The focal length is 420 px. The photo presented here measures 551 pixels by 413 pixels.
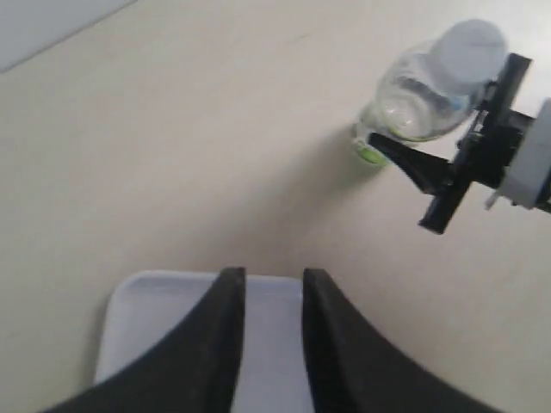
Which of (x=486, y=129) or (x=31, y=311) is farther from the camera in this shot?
(x=31, y=311)

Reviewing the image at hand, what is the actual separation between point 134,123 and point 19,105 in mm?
110

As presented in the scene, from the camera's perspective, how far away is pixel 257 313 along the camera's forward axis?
39.9cm

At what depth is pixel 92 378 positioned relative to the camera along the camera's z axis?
0.07m

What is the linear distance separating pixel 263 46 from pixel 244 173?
6.25 inches

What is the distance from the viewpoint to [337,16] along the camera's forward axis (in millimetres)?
526

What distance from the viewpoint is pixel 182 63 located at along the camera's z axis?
0.47 meters

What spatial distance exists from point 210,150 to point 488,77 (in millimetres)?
266

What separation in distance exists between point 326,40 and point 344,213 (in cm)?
21.6

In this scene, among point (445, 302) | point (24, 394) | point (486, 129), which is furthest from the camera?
point (445, 302)

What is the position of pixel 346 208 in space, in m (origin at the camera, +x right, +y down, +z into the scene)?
(0.077, 0.023, 0.450)

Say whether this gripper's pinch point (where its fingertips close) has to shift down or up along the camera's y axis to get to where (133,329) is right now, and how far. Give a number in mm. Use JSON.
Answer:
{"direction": "down", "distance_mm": 93}

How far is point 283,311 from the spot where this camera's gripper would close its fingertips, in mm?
297

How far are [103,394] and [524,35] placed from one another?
664 mm

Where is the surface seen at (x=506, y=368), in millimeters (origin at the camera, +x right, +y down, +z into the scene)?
(232, 181, 428)

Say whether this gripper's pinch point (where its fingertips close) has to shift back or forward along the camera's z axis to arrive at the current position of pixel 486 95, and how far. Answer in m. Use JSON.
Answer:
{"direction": "forward", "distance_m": 0.181}

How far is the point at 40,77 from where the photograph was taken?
1.425ft

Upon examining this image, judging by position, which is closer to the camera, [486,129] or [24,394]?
[486,129]

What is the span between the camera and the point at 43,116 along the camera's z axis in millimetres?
423

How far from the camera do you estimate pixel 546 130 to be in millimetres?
266

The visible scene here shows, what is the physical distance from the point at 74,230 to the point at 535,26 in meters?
0.63

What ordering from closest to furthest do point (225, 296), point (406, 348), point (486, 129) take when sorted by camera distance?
point (406, 348)
point (225, 296)
point (486, 129)

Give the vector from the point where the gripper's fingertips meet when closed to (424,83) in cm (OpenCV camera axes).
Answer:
(10.3, -10.4, 17.8)

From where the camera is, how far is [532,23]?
22.84 inches

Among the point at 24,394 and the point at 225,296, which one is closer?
the point at 225,296

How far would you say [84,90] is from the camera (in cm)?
43.9

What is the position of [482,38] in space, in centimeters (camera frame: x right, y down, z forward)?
(13.6, -9.7, 27.9)
